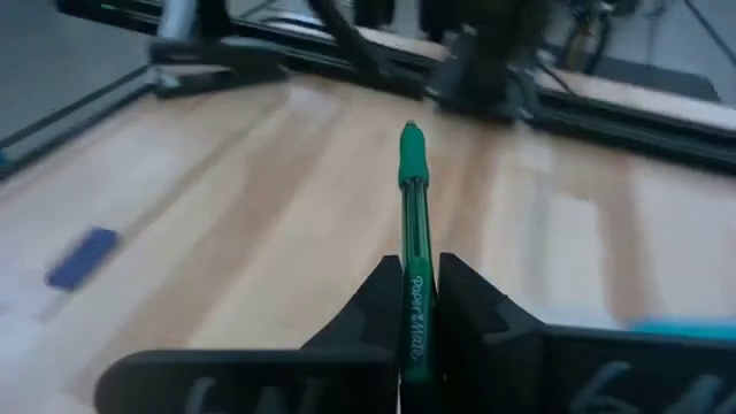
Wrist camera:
From pixel [691, 284] to the green pen at [412, 220] it is 30.6 centimeters.
Along the camera's viewing axis, the green pen at [412, 220] is 10.8 centimeters out.
Measured from the camera, pixel [576, 267] is 29.4 centimeters away.
Of pixel [194, 253] and pixel [388, 79], the more distant from the viewpoint is pixel [388, 79].
Along the camera's viewing axis, pixel [627, 181] is 37.5 centimeters out.
Of pixel [691, 284] and pixel [485, 316], the one sitting further away is pixel [691, 284].
